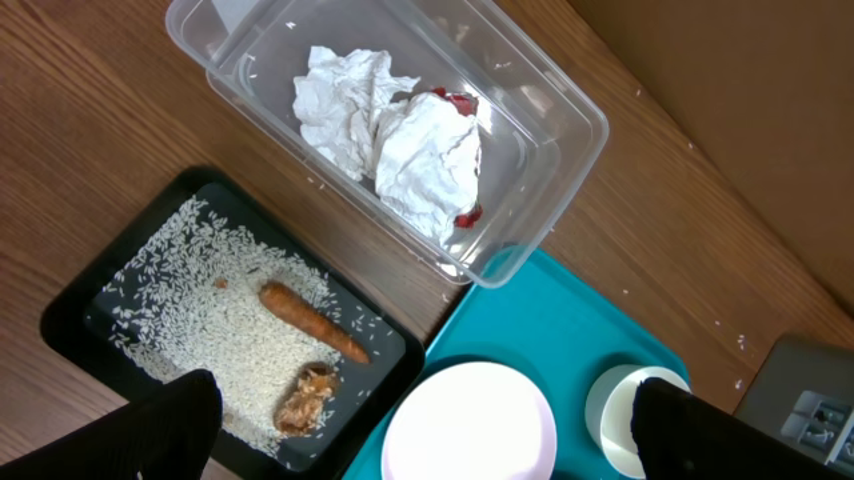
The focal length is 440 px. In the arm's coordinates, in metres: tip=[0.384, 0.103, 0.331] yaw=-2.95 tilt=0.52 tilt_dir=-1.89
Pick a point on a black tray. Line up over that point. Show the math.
Black tray: pixel (78, 320)
Where the gripper would land: (332, 273)
Error right in the image ~ -0.211 m
Error up in the image ~ -0.038 m
Image right, in the arm's axes = (cos(yaw), sin(yaw)) = (cos(-2.95), sin(-2.95)) = (-0.982, -0.190)
Image up, in the arm's axes = (-sin(yaw), cos(yaw)) = (0.190, -0.982)
Move = error right * image right + error up * image up = -0.211 * (-0.982, -0.190) + (-0.038) * (0.190, -0.982) = (0.200, 0.077) m
New position = tip + move = (0.384, 0.103) + (0.200, 0.077) = (0.584, 0.180) m
Distance to move = sqrt(0.200**2 + 0.077**2) = 0.214 m
Lined up to begin with (within 0.02 m)? 0.214 >= 0.02, so no
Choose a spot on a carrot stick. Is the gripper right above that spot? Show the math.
Carrot stick: pixel (283, 302)
Where the gripper would land: (332, 273)
Error right in the image ~ -0.044 m
Error up in the image ~ -0.023 m
Image right, in the arm's axes = (cos(yaw), sin(yaw)) = (cos(-2.95), sin(-2.95)) = (-0.982, -0.190)
Image up, in the arm's axes = (-sin(yaw), cos(yaw)) = (0.190, -0.982)
Move = error right * image right + error up * image up = -0.044 * (-0.982, -0.190) + (-0.023) * (0.190, -0.982) = (0.039, 0.031) m
New position = tip + move = (0.384, 0.103) + (0.039, 0.031) = (0.423, 0.134) m
Distance to move = sqrt(0.039**2 + 0.031**2) = 0.050 m
Lined up (within 0.02 m)? 0.050 >= 0.02, so no
